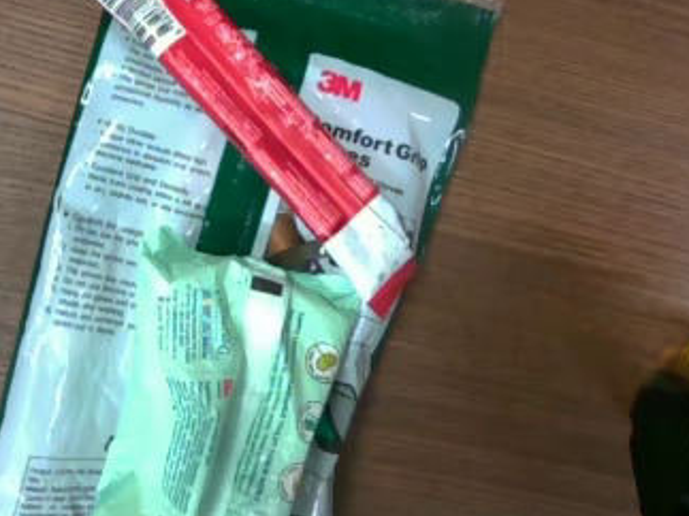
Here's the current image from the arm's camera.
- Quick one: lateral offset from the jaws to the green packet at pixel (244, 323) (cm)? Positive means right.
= -0.9
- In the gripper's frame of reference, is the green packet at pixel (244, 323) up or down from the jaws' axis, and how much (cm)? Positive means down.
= 6.8
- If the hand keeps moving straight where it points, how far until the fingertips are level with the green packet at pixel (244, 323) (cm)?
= 10.6
